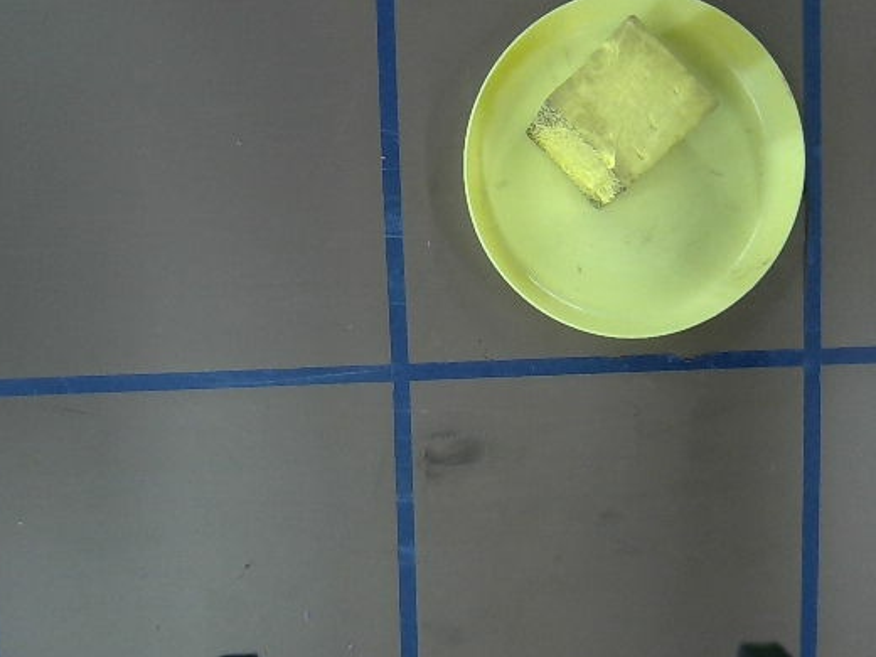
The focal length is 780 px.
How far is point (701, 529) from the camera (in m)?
0.458
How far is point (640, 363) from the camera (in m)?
0.447
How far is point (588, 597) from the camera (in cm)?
46.0
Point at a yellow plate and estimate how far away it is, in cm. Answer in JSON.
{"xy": [651, 265], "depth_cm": 43.8}
